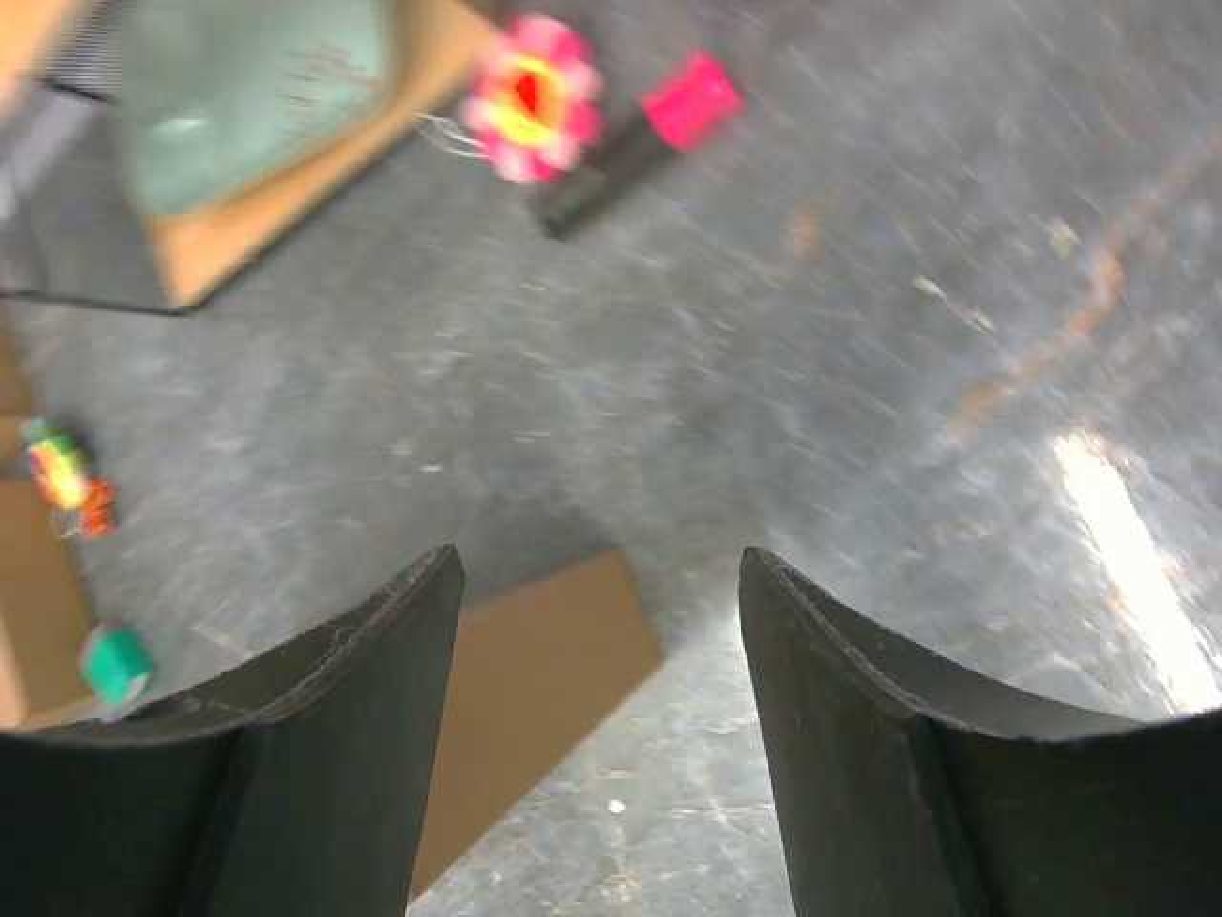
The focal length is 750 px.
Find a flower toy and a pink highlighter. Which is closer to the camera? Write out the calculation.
Flower toy: pixel (531, 115), depth ≈ 35.1 cm
Pink highlighter: pixel (697, 96), depth ≈ 31.3 cm
Compare the depths: 31.3 < 35.1
Closer to the camera: pink highlighter
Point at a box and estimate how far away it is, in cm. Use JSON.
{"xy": [548, 654], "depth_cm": 28.9}
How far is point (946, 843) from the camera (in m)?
0.061
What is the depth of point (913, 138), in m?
0.292
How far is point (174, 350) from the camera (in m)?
0.514
